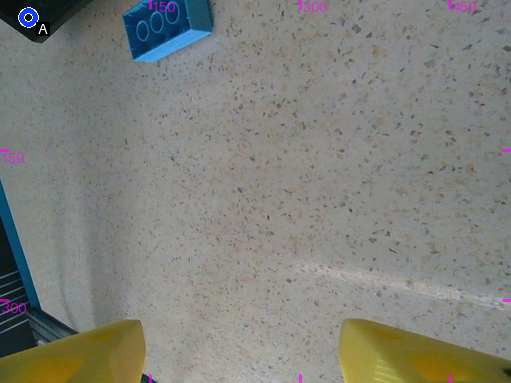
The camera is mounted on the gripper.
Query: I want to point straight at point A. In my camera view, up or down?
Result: up
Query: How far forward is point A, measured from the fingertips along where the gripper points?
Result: 25.5 cm
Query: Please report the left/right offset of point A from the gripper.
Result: left 17.8 cm
